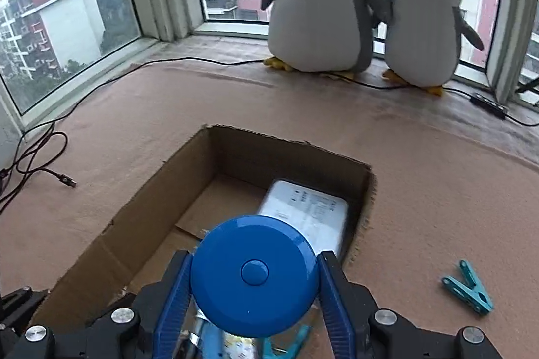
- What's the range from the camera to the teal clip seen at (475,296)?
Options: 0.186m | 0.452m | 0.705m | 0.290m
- 0.186m
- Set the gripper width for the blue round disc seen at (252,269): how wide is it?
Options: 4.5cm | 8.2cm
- 4.5cm
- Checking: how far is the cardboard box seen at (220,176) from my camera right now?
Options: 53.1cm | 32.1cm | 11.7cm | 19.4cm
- 32.1cm
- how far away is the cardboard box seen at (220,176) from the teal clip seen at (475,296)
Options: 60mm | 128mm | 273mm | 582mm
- 273mm
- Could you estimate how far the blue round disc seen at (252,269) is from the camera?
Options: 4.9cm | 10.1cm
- 10.1cm
